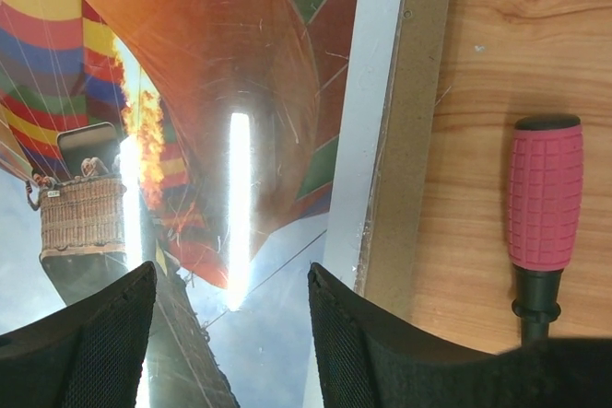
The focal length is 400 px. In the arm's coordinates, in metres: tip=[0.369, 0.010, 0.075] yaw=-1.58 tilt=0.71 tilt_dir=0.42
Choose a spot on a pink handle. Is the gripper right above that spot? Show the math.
Pink handle: pixel (547, 157)
Where the gripper would land: (268, 237)
Gap right in the image ~ 0.101 m
Gap up in the image ~ 0.044 m
Image right, in the arm's axes = (cos(yaw), sin(yaw)) = (cos(-1.58), sin(-1.58)) = (-0.009, -1.000)
Image up, in the arm's axes = (-sin(yaw), cos(yaw)) = (1.000, -0.009)
Move = gap right * image right + gap up * image up = 0.101 * (-0.009, -1.000) + 0.044 * (1.000, -0.009) = (0.043, -0.101) m
Goal = tip + move = (0.369, 0.010) + (0.043, -0.101) = (0.412, -0.091) m
Length of the move = sqrt(0.043**2 + (-0.101)**2) = 0.110 m
Lined up (within 0.02 m)? 0.110 >= 0.02, so no
